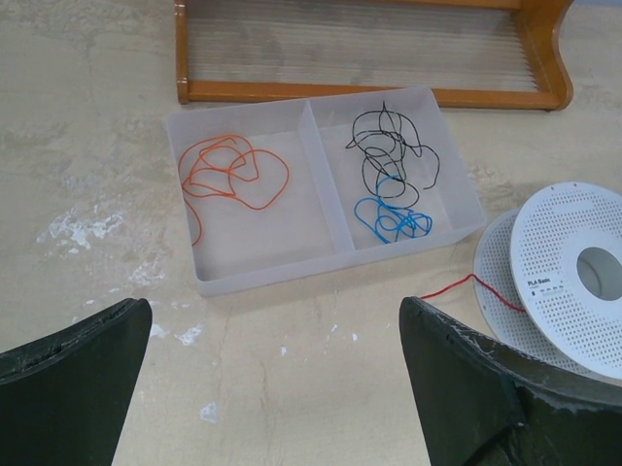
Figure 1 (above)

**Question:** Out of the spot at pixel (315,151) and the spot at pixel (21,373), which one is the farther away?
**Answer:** The spot at pixel (315,151)

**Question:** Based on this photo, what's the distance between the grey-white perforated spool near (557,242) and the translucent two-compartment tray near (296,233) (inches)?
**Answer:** 10.2in

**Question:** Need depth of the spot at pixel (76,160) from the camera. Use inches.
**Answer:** 16.3in

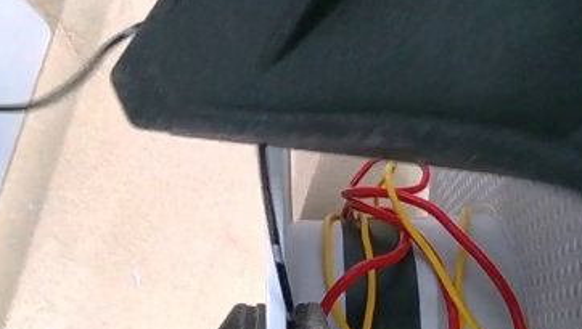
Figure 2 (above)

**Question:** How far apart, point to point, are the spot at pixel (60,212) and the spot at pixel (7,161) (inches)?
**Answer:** 1.3in

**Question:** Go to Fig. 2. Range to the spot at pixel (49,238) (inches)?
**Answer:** 12.5in

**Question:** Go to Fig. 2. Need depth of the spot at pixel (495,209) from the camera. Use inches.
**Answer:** 7.5in

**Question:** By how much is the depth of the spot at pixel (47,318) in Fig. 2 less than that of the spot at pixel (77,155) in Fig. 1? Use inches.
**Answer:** 4.1in

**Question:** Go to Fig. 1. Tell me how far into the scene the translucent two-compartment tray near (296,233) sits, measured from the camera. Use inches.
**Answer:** 17.1in

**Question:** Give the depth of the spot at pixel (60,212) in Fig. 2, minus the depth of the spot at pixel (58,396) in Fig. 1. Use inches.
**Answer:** 9.2in

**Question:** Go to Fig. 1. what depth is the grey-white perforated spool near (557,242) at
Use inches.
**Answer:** 16.5in

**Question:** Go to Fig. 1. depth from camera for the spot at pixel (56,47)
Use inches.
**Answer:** 18.0in

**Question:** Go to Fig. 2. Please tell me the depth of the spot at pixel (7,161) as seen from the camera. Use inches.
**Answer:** 12.7in

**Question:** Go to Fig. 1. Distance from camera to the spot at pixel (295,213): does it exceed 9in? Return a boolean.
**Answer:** True

